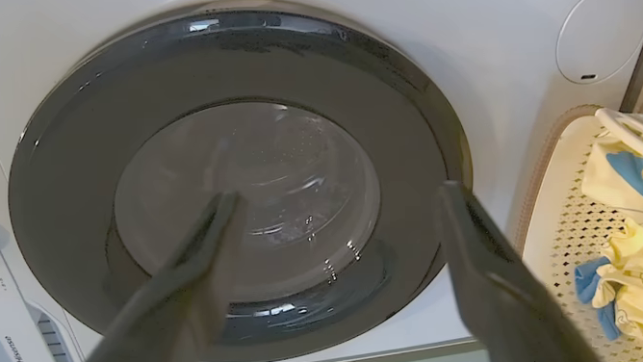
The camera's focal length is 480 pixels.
Input: Is the spot at pixel [346, 106] less than 640 mm away from where the picture was taken?
(A) No
(B) Yes
Output: B
Input: How far from the camera would you say the spot at pixel [536, 30] is?
(A) 665 mm
(B) 315 mm
(C) 458 mm
Output: C
Input: Can you tell me which is farther away, the spot at pixel [323, 136] or the spot at pixel [238, 56]?
(A) the spot at pixel [323, 136]
(B) the spot at pixel [238, 56]
Output: A
Input: distance from camera to the spot at pixel [317, 7]?
(A) 414 mm
(B) 637 mm
Output: A
Input: Give me the depth of the spot at pixel [141, 254].
(A) 1100 mm
(B) 2158 mm
(C) 560 mm
Output: C
Input: What's the distance to the spot at pixel [259, 63] from the camera position?
(A) 145 mm
(B) 395 mm
(C) 239 mm
(D) 88 mm
Output: B
Input: What's the 3D distance the spot at pixel [238, 56] to the spot at pixel [346, 106]?
(A) 114 mm
(B) 65 mm
Output: A
